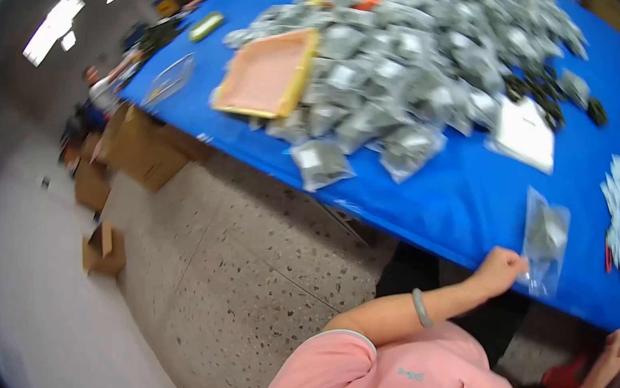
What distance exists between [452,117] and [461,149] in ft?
0.229

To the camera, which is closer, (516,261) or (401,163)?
(516,261)

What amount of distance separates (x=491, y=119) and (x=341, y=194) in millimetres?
345

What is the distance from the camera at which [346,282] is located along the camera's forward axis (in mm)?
1140

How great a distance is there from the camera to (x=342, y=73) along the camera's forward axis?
450 millimetres

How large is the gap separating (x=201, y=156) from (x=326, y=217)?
1103 millimetres

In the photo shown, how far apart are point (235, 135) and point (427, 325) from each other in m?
0.678

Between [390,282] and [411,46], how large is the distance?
22.59 inches

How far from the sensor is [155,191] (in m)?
2.132

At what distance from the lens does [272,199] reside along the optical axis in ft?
4.939

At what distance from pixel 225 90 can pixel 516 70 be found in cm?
91.2

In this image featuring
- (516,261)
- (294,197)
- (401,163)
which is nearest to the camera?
(516,261)

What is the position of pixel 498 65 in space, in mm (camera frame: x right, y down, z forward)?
(436, -298, 386)

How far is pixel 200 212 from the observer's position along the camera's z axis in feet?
5.677

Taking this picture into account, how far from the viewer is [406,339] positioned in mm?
301

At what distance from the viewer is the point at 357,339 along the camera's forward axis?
0.824 ft

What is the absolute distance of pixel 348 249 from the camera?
46.98 inches

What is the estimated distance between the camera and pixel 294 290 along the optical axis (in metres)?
1.230

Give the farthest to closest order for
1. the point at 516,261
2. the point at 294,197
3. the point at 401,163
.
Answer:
the point at 294,197 → the point at 401,163 → the point at 516,261

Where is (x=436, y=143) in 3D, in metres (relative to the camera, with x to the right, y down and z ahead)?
(0.238, -0.095, 0.413)

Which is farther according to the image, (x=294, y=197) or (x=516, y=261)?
(x=294, y=197)

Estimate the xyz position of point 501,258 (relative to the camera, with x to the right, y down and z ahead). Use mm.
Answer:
(290, 104, 281)
